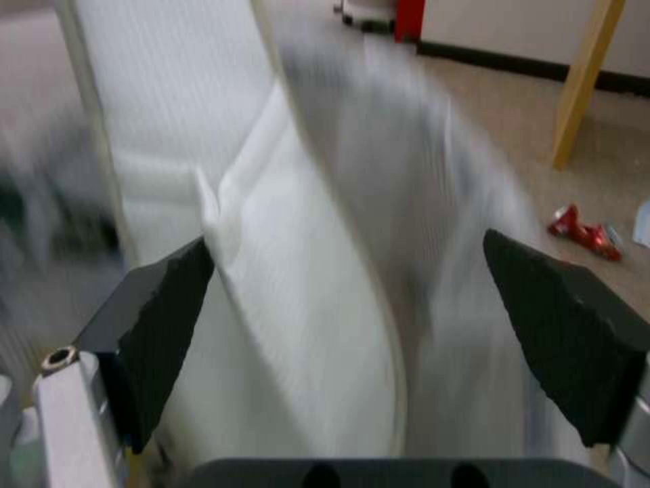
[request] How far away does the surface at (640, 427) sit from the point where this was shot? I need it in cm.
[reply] Close to 6.8 cm.
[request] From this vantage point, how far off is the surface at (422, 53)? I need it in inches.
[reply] 56.9 in or so.
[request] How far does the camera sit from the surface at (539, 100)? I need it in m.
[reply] Somewhere near 1.084 m.
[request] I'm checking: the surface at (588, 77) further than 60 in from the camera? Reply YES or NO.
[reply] NO
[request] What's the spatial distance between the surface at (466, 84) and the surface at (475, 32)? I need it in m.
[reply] roughly 0.275 m
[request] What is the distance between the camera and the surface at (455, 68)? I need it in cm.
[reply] The camera is 130.8 cm from the surface at (455, 68).
